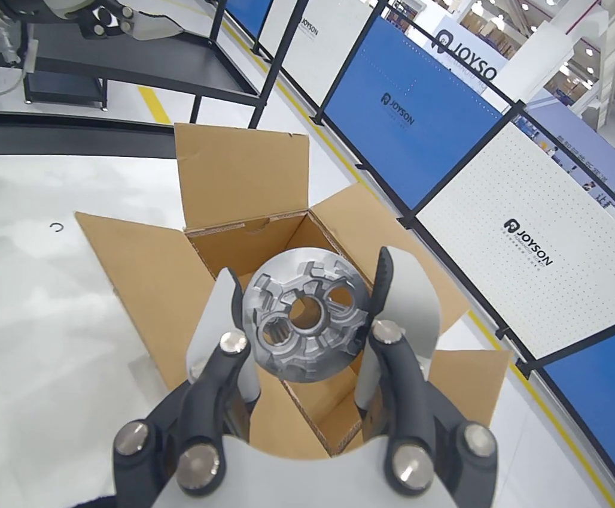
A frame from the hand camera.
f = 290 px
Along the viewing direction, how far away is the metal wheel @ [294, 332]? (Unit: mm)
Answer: 112
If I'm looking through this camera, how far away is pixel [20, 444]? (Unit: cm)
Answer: 28.7
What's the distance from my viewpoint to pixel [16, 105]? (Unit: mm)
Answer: 1383
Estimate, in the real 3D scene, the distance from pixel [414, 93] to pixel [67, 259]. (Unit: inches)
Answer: 97.7
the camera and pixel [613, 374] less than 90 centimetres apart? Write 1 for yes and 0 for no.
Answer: 0
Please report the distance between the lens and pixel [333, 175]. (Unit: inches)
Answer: 91.0
